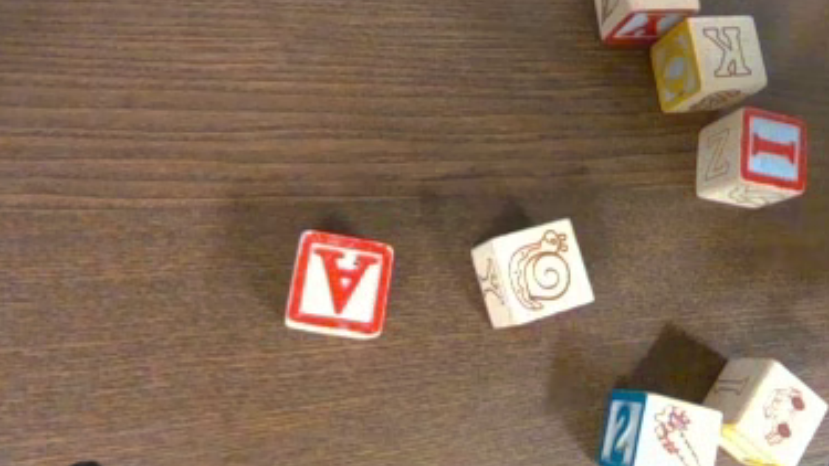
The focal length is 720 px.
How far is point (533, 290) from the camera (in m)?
0.243
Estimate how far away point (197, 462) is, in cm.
23.6
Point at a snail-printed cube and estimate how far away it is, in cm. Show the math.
Pixel: (531, 274)
Endpoints: (519, 233), (544, 317)
Apparent size = sqrt((544 - 519)^2 + (317 - 233)^2) = 88 px
True size: about 3.0 cm
Depth = focal length * true size / apparent size = 720 * 3.0 / 88 = 24.5 cm
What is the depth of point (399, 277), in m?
0.263
